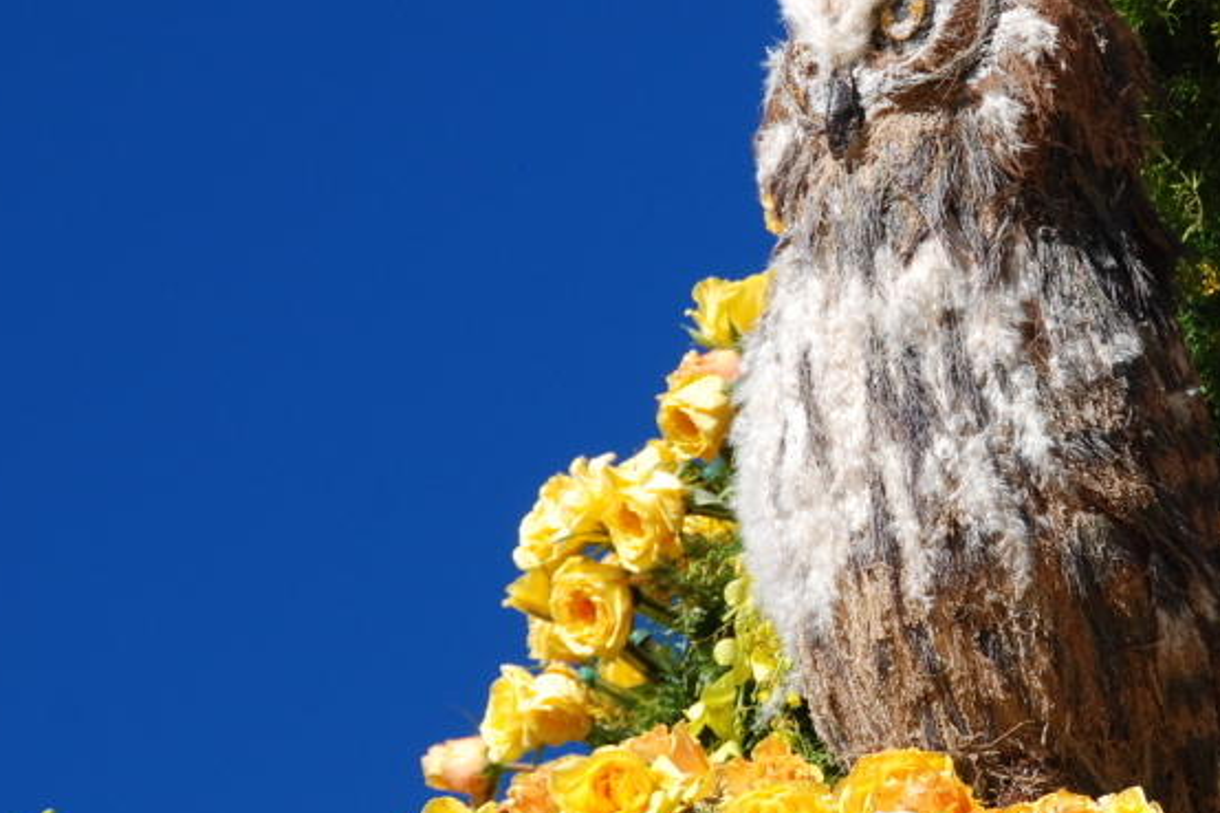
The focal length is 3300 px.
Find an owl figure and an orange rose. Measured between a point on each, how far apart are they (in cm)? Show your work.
Owl figure: at (985, 377), depth ≈ 151.5 cm
Orange rose: at (903, 787), depth ≈ 143.7 cm
Offset across the image ≈ 18.3 cm
Depth offset = 151.5 − 143.7 = 7.8 cm
Distance = √(offset across the image² + depth offset²) = √(18.3² + 7.8²) = 19.9 cm
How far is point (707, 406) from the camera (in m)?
1.76
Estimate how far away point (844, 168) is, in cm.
158.4
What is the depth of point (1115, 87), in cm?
160.3
